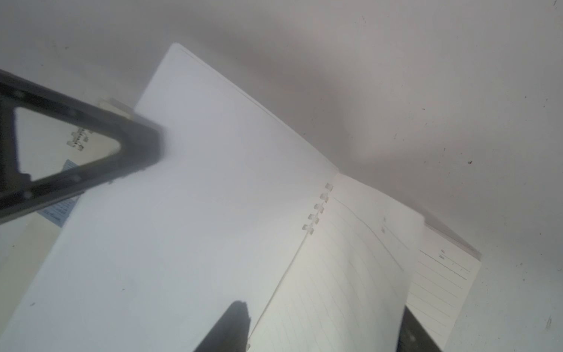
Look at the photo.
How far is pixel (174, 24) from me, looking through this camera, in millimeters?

Roughly 274 mm

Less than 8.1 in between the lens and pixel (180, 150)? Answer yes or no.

Yes

